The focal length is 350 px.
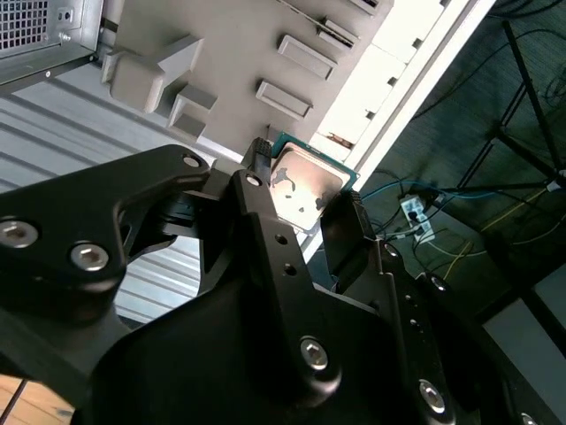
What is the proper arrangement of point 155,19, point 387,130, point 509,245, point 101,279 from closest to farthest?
point 101,279 < point 155,19 < point 387,130 < point 509,245

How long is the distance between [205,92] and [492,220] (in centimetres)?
143.9

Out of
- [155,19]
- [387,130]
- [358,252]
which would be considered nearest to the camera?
[358,252]

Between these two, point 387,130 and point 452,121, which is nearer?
point 387,130

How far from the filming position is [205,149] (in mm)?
405

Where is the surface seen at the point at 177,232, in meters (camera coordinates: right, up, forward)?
(-0.032, -0.007, 0.107)

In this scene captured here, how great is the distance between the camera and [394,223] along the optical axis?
1.47 m

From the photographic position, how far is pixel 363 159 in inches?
16.00

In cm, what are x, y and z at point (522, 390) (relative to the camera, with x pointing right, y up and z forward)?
(5.9, -4.4, 8.5)

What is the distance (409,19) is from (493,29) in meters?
0.99

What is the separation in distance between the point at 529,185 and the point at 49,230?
124.4 centimetres

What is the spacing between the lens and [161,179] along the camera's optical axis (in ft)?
0.30

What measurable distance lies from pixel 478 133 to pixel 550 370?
993mm

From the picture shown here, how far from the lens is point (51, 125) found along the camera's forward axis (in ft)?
1.29

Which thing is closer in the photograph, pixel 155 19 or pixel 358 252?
pixel 358 252

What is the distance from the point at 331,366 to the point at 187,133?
12.61 inches

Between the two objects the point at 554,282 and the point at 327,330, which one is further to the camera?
the point at 554,282

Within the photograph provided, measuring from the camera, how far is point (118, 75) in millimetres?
219

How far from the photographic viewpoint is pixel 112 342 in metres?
0.06

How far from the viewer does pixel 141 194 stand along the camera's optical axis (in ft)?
0.28

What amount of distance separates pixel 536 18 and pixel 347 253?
1.33 meters

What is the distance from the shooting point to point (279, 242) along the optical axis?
9.2cm

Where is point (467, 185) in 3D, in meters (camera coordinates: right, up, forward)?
(0.709, 0.096, 1.332)
